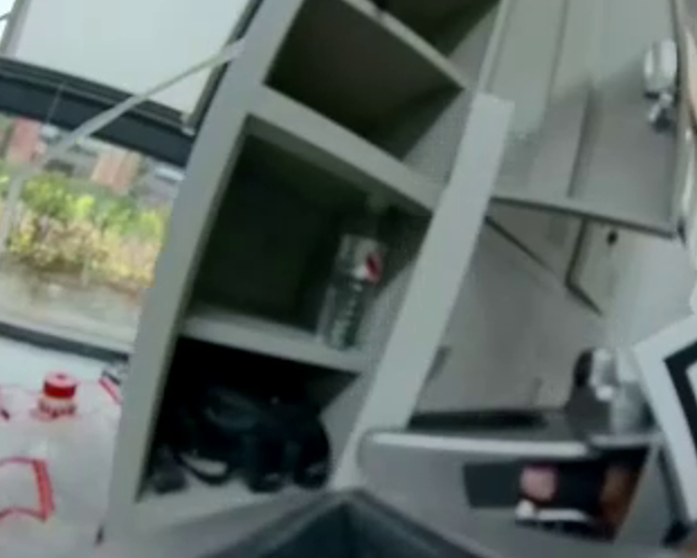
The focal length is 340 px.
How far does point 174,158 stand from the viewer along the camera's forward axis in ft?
2.92

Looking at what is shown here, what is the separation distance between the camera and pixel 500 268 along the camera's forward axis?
0.48 m

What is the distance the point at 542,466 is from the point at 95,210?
1.15 metres

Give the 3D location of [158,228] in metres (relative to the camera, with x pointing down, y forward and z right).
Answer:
(-0.165, 0.948, -0.571)

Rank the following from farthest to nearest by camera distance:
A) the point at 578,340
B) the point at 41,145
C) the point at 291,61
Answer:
the point at 41,145, the point at 578,340, the point at 291,61

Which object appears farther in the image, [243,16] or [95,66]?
[243,16]

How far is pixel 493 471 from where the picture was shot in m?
0.12

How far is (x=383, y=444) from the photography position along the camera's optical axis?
0.15m

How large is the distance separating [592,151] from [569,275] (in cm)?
31.0

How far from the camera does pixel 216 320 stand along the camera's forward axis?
14.60 inches

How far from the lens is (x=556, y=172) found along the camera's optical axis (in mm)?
336

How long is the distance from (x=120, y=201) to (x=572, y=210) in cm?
108.0

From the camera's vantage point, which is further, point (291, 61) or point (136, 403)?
point (291, 61)

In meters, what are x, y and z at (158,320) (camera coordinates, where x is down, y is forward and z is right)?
(0.035, 0.280, -0.172)

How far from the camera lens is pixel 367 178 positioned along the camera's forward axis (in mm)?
372

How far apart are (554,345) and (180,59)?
4.107 ft

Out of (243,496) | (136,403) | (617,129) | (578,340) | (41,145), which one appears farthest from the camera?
(41,145)

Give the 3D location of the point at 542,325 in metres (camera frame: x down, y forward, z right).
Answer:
(0.075, 0.556, 0.348)

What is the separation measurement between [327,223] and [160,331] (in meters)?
0.49

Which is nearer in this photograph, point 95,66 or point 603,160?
point 603,160

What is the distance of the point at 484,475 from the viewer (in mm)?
117

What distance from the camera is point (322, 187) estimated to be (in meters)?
0.56

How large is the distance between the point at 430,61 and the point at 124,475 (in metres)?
0.64
